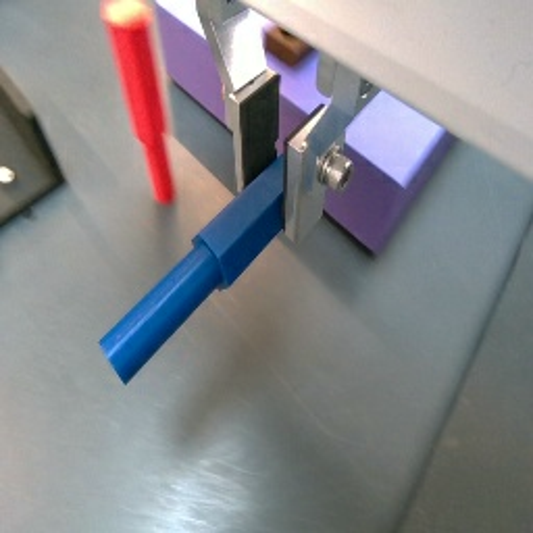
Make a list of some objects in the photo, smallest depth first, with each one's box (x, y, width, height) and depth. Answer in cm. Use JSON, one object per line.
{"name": "red plastic peg", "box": [100, 0, 75, 204], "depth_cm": 15.9}
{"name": "purple block", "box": [156, 0, 298, 252], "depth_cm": 19.5}
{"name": "black metal bracket", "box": [0, 69, 62, 156], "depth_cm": 24.3}

